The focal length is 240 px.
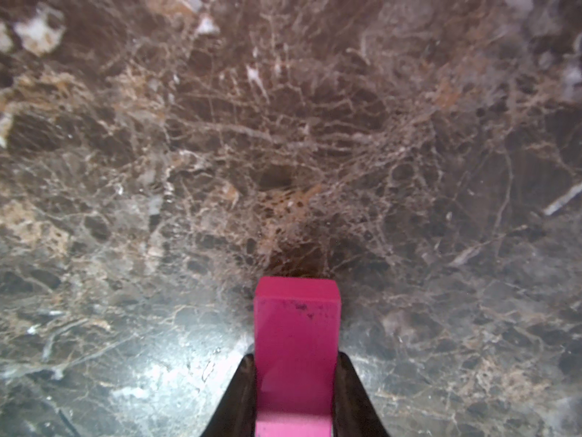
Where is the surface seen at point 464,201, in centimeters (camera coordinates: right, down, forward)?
(6.7, -0.6, 9.4)

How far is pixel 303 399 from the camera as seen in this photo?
3.25 inches

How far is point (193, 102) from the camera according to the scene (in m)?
0.089

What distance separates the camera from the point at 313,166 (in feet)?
0.303

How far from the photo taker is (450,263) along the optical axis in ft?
0.320

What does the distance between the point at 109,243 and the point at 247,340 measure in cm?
6.6

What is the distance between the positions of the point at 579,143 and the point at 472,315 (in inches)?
2.84

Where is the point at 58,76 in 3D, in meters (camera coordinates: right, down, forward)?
(-0.083, -0.047, 0.088)

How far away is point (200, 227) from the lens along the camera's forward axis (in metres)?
0.095

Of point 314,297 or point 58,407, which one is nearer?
point 314,297

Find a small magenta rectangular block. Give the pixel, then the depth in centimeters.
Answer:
[295,325], 8.0 centimeters

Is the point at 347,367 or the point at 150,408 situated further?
the point at 150,408

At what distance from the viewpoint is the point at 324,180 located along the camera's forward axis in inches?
3.67

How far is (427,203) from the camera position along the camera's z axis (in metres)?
0.095

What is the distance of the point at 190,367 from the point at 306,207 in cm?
8.0

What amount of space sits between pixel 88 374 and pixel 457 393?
0.521 ft

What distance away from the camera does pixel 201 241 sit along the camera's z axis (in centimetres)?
9.6
